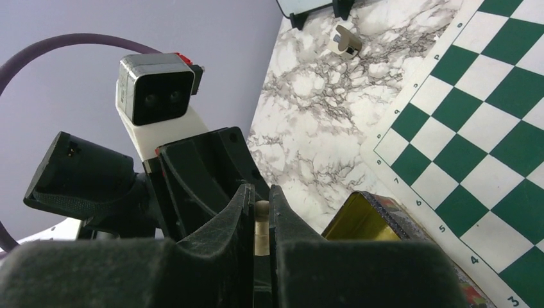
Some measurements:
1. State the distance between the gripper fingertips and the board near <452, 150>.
That's about 23.2 cm.
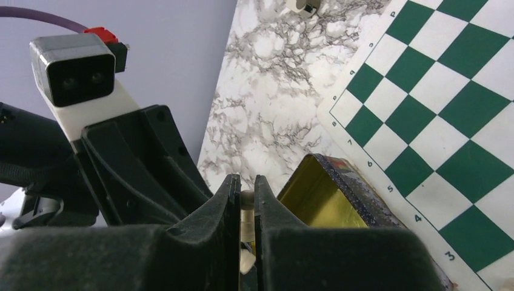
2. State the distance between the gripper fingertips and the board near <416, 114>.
That's about 19.8 cm.
